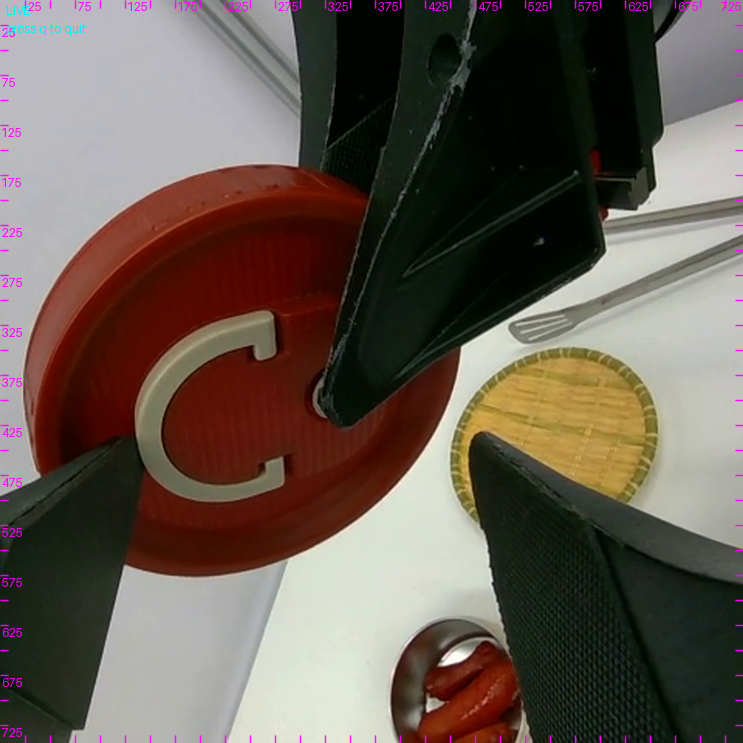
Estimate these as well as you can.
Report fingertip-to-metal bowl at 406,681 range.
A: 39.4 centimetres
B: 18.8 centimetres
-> A: 39.4 centimetres
